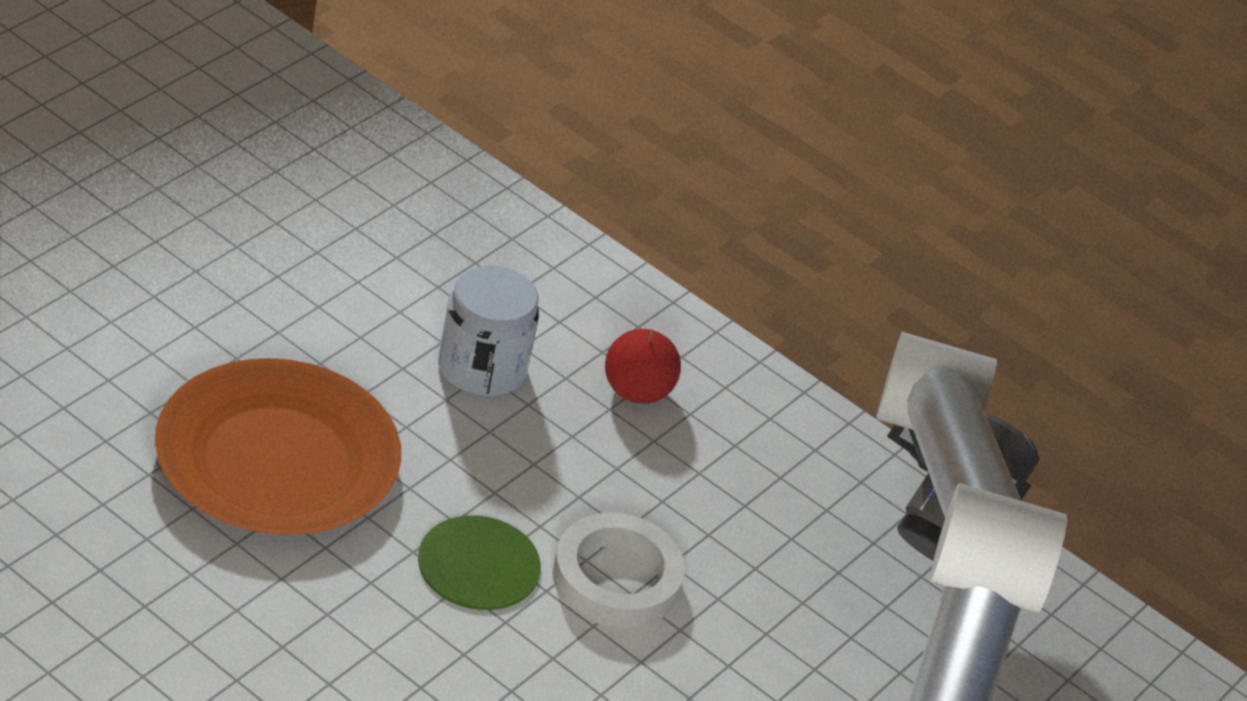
Operator: Tell me the distance from the camera to the plate located at (x=278, y=446).
A. 2.62 metres
B. 1.45 metres
Robot: A
Operator: How much farther off is point (x=837, y=230) than the jar located at (x=489, y=330)?
A. 0.96 metres
B. 0.64 metres
C. 1.44 metres
D. 0.42 metres
Robot: C
Operator: How far from the camera would you say the coaster located at (x=479, y=563) is?
A. 2.56 metres
B. 5.37 metres
C. 1.22 metres
Robot: A
Operator: What's the range from the camera to point (x=1036, y=486)?
A. 5.93 metres
B. 2.43 metres
C. 3.80 metres
Robot: C
Operator: Is the gap between the camera and point (x=480, y=574) smaller than 1.2 metres?
A. Yes
B. No
Robot: B
Operator: Give the 3D distance separating the coaster located at (x=479, y=563) and point (x=461, y=303).
A. 0.24 metres
B. 0.48 metres
Robot: A
